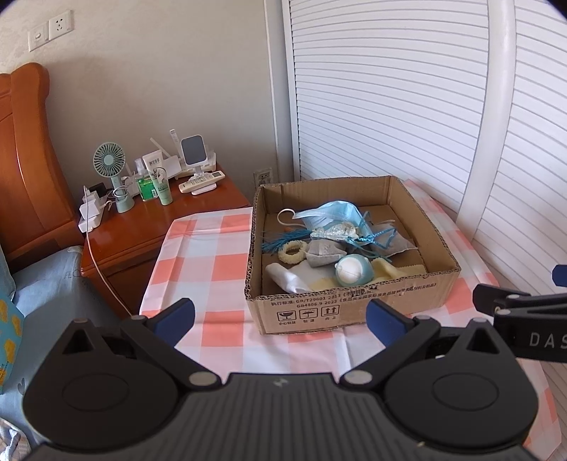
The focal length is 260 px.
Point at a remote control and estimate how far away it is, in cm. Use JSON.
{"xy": [205, 179], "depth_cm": 72.6}
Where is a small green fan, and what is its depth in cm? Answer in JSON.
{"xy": [109, 160], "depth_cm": 61.7}
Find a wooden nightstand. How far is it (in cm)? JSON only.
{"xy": [127, 242], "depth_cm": 58.1}
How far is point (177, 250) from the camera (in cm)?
45.0
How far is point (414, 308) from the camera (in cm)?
29.7
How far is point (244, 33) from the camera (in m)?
0.73
